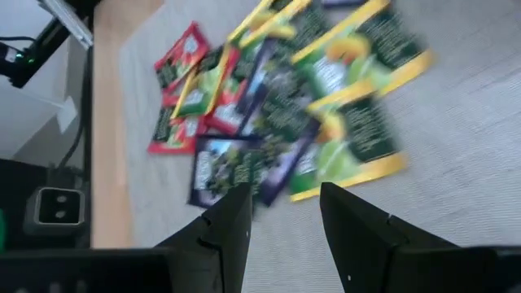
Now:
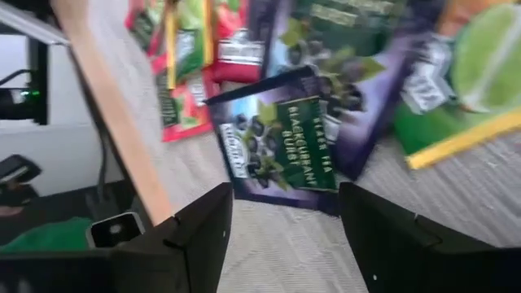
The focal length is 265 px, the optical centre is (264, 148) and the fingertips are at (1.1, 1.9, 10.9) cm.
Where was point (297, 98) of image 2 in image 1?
[252, 149]
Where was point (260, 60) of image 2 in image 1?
[238, 125]
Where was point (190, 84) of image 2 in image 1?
[189, 120]
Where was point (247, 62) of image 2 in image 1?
[231, 122]
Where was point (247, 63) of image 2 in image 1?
[231, 123]
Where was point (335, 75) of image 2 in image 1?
[272, 146]
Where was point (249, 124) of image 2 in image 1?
[219, 156]
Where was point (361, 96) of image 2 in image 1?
[281, 160]
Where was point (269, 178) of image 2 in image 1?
[216, 192]
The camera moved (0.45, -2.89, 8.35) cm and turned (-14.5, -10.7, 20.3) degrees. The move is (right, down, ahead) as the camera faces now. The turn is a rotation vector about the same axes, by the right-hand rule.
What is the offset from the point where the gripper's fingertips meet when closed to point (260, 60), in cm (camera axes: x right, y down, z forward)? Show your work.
Match in image 1: (238, 125)
Lens distortion: small
With the camera's turn undone = (238, 125) rotated by (14.5, 10.7, -20.3) degrees = (268, 58)
Parallax in x = 268 - 260 = 8 px, too small to triangulate
Estimated depth ≈ 12.4 cm
Right of the camera = (x - centre x) × depth / focal length = (260 - 264) × 12.4 / 265 = -0.2 cm
Down from the camera = (y - centre y) × depth / focal length = (60 - 148) × 12.4 / 265 = -4.1 cm
From the fingertips = (right, down, depth) - fingertips = (-0.2, -4.1, 12.4) - (1.1, 1.9, 10.9) = (-1.3, -6.0, 1.5) cm
Between the fingers? no
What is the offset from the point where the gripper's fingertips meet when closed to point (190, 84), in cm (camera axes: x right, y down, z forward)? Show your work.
Match in image 1: (189, 120)
Lens distortion: small
With the camera's turn undone = (189, 120) rotated by (14.5, 10.7, -20.3) degrees = (220, 73)
Parallax in x = 220 - 190 = 30 px
Pixels from centre = 220 - 264 = -44 px
Depth = (focal length × move right - pixels from centre × move ahead) / parallax = (265 × 0.45 - (-44) × 8.35) / 30 = (119.25 - (-367.4)) / 30 = 486.65 / 30 = 16.2 cm
Right of the camera = (x - centre x) × depth / focal length = (190 - 264) × 16.2 / 265 = -4.5 cm
Down from the camera = (y - centre y) × depth / focal length = (84 - 148) × 16.2 / 265 = -3.9 cm
From the fingertips = (right, down, depth) - fingertips = (-4.5, -3.9, 16.2) - (1.1, 1.9, 10.9) = (-5.6, -5.8, 5.3) cm
Between the fingers? no
